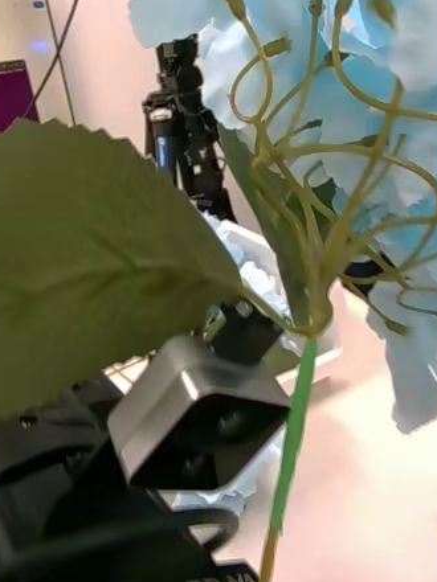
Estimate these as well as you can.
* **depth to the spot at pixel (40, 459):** 186 millimeters
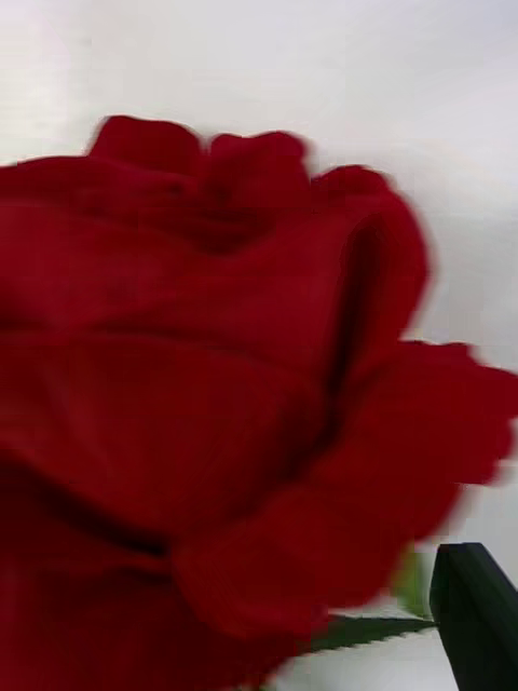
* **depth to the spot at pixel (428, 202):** 84 millimeters
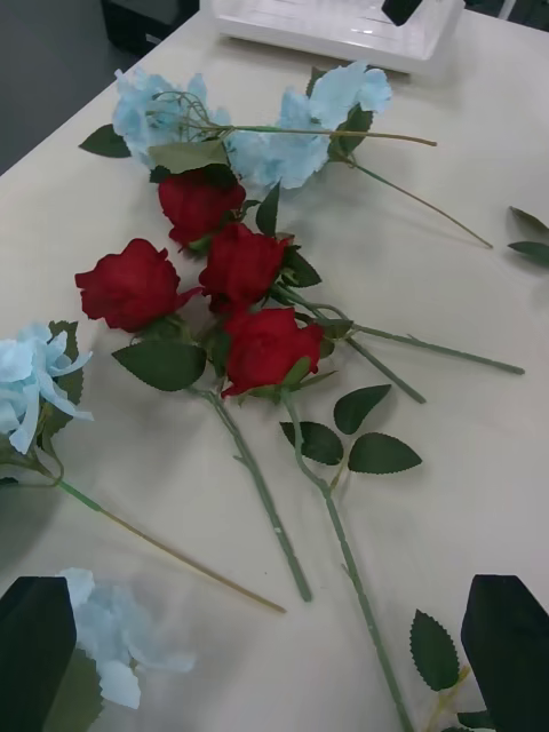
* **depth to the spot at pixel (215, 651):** 283 millimeters
